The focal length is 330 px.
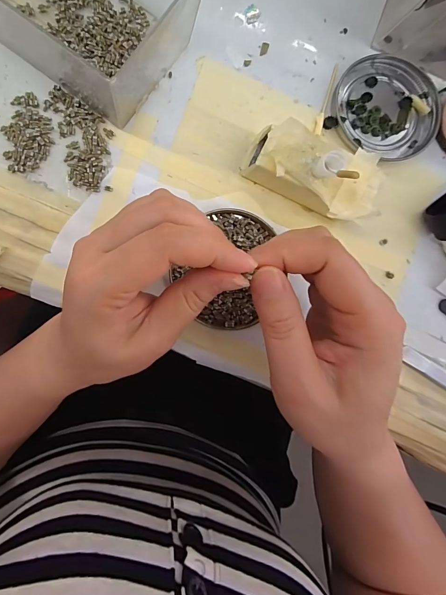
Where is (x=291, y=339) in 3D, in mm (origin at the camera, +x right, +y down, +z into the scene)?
(28, 14, 163)

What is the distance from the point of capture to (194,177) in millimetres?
221

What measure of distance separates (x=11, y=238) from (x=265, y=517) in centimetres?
31.4

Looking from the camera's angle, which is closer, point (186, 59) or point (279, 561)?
point (186, 59)

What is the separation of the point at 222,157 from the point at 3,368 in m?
0.208

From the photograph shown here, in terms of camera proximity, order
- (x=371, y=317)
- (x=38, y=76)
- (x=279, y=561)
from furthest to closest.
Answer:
1. (x=279, y=561)
2. (x=38, y=76)
3. (x=371, y=317)

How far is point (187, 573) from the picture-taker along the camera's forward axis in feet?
0.708

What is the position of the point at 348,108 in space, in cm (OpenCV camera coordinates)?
(9.3, -14.6, 23.9)

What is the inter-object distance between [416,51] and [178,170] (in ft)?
0.666

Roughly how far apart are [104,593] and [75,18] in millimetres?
335

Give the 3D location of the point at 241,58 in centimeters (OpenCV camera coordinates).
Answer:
(1.4, -18.0, 21.4)

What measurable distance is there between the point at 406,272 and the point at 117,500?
25.0 cm

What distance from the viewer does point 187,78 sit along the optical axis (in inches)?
8.19

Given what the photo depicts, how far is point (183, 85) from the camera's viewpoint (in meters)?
0.208

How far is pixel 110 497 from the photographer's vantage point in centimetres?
23.2

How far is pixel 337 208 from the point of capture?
0.212 m

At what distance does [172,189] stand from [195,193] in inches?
0.66

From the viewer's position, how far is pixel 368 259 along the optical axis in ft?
0.858

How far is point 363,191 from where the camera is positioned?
8.48 inches

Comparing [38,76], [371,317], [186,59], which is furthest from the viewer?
[186,59]

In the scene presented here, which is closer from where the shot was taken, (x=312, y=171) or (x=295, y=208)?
(x=312, y=171)

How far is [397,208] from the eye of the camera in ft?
0.853

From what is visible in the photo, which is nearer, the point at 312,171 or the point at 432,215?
the point at 312,171
